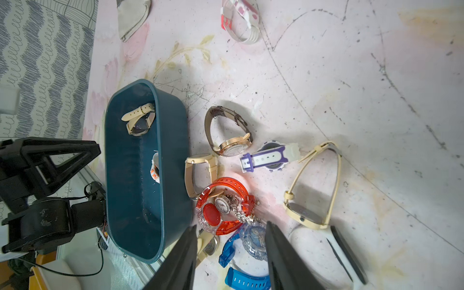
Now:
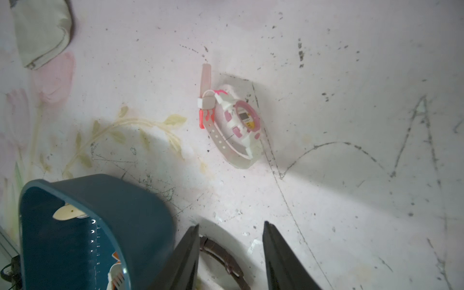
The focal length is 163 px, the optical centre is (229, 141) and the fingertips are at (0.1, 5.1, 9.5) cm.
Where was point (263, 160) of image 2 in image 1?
[261, 42]
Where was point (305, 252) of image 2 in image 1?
[290, 97]
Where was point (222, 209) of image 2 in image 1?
[235, 88]
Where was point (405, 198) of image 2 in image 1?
[353, 31]
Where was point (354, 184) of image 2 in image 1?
[319, 35]
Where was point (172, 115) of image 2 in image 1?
[205, 36]
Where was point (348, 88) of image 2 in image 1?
out of view
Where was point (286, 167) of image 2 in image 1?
[276, 41]
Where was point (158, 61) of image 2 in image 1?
[199, 6]
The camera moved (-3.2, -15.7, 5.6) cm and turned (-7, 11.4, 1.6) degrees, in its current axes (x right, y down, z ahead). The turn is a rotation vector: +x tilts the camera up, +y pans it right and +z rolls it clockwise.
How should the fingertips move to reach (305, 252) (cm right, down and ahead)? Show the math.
In image 1: (290, 97)
Lens distortion: small
Corrected for the turn = (290, 97) rotated by (7, -11.4, -1.6) degrees = (255, 76)
Parallax in y = 76 - 252 = -176 px
Pixels from centre = 76 - 141 = -65 px
Depth = (focal length * move down - pixels from centre * move ahead) / parallax = (163 * (-15.7) - (-65) * 5.6) / (-176) = (-2559.1 - (-364)) / (-176) = -2195.1 / (-176) = 12.5 cm
Right of the camera ~ 5.9 cm
Down from the camera ~ 8.0 cm
Offset = (right, down, depth) - fingertips = (5.9, 8.0, 12.5) - (0.1, 5.1, 9.5) = (5.8, 2.9, 3.0) cm
Between the fingers? no
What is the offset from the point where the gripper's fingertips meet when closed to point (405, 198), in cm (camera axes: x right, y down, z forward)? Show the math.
In image 1: (353, 31)
Lens distortion: small
Corrected for the turn = (353, 31) rotated by (7, -11.4, -1.6) degrees = (313, 13)
Parallax in y = 13 - 198 = -185 px
Pixels from centre = 13 - 141 = -128 px
Depth = (focal length * move down - pixels from centre * move ahead) / parallax = (163 * (-15.7) - (-128) * 5.6) / (-185) = (-2559.1 - (-716.8)) / (-185) = -1842.3 / (-185) = 10.0 cm
Right of the camera ~ 10.9 cm
Down from the camera ~ 3.3 cm
Offset = (right, down, depth) - fingertips = (10.9, 3.3, 10.0) - (0.1, 5.1, 9.5) = (10.8, -1.8, 0.5) cm
Between the fingers? no
